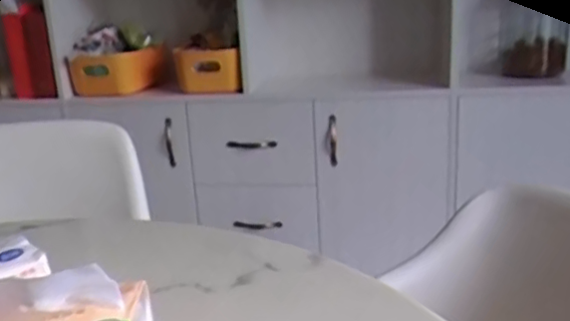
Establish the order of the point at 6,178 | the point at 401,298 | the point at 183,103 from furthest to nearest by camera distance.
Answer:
the point at 183,103 > the point at 6,178 > the point at 401,298

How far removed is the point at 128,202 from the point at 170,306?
62.8 cm

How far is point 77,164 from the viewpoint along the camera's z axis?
115.8 cm

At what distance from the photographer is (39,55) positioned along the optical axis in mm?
1720

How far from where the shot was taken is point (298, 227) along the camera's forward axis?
176.1 centimetres

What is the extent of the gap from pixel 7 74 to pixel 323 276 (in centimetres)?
140.7

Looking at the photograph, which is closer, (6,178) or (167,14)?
(6,178)

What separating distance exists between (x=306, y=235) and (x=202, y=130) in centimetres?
43.7

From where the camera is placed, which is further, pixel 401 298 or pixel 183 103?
pixel 183 103

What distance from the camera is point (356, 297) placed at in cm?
71.4

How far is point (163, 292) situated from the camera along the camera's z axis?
72.8cm

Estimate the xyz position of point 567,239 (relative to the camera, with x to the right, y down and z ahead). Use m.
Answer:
(0.477, 0.134, 1.001)

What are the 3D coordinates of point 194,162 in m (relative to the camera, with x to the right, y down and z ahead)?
(-0.263, 0.007, 1.725)

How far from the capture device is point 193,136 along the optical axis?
1.701m

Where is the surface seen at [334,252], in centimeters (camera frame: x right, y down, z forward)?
(14.6, 27.3, 175.7)

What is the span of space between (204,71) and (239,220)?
0.449m

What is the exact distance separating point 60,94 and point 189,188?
1.549 feet

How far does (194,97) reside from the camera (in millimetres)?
1660

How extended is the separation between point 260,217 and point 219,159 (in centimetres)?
21.9

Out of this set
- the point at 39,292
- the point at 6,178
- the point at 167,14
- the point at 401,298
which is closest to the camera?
the point at 39,292

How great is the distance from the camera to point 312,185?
1.707 meters

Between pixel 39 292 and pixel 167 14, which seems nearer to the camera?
pixel 39 292

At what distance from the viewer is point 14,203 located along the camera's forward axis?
118.0 centimetres
